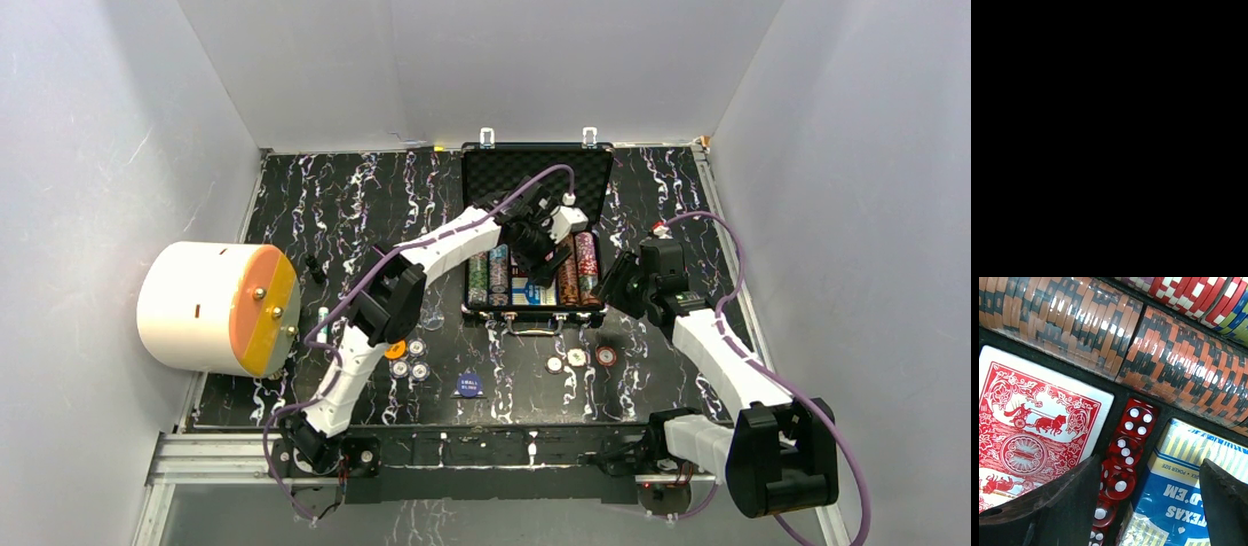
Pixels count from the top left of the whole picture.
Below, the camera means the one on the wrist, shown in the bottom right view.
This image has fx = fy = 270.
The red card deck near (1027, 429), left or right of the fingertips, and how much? 60 mm to the left
